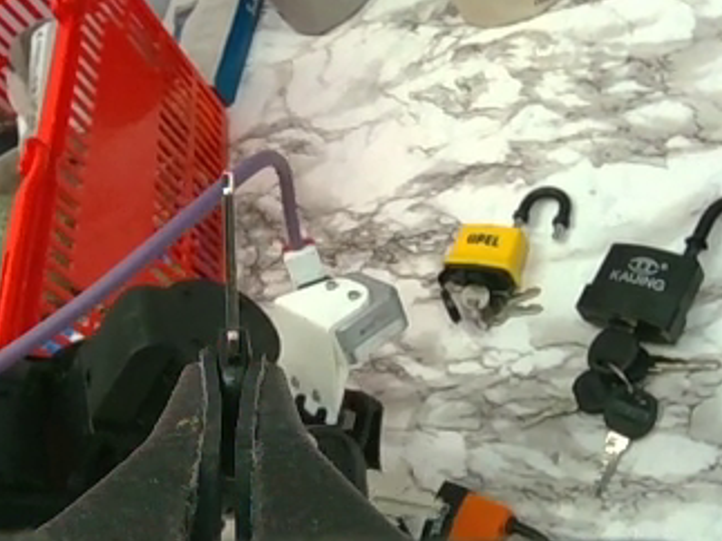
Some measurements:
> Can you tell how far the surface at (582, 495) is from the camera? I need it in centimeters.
About 49.7 cm.
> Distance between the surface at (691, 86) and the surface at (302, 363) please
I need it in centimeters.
I get 34.2 cm.
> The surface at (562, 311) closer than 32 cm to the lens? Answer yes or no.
No.
